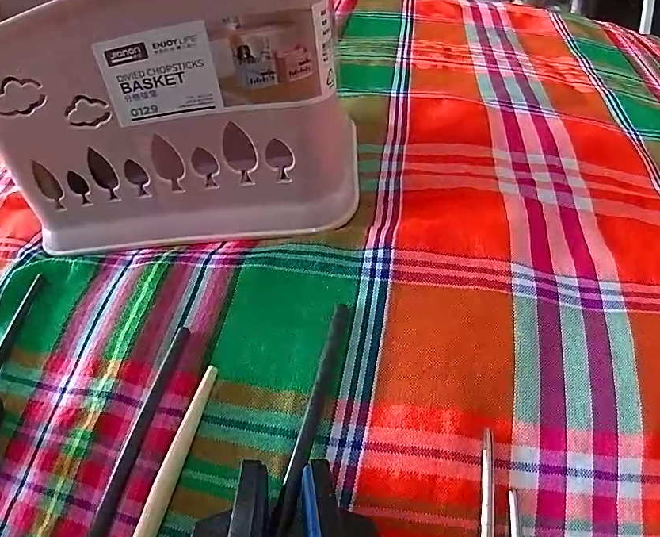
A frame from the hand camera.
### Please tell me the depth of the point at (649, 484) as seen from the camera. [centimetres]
10.8

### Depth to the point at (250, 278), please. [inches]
6.8

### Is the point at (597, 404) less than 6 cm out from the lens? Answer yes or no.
no

